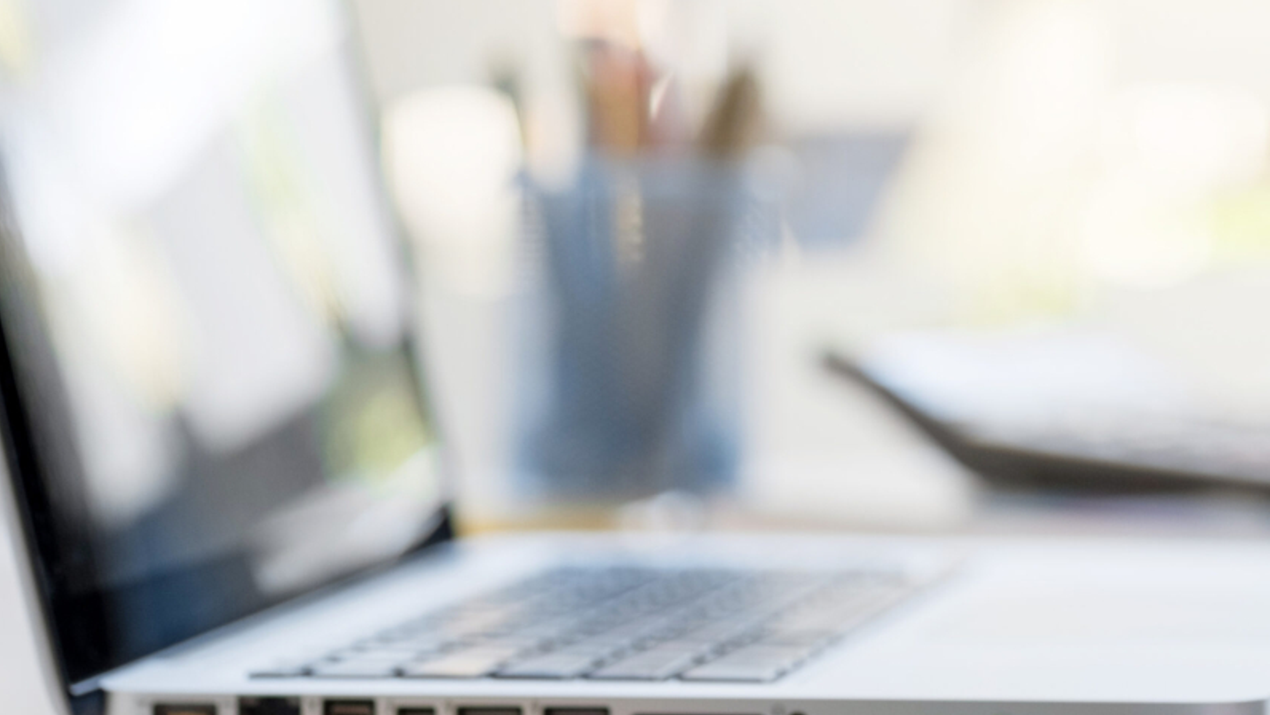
Before I pick it up, is the pen holder cup wider than 4.4 cm? (yes/no)

yes

Using depth, how far is the pen holder cup seen at x=635, y=327 from the laptop keyboard seen at x=624, y=629? I need it in cm.

37.5 cm

How far from the camera would you say the pen holder cup is? I need it in cm.

89.6 cm

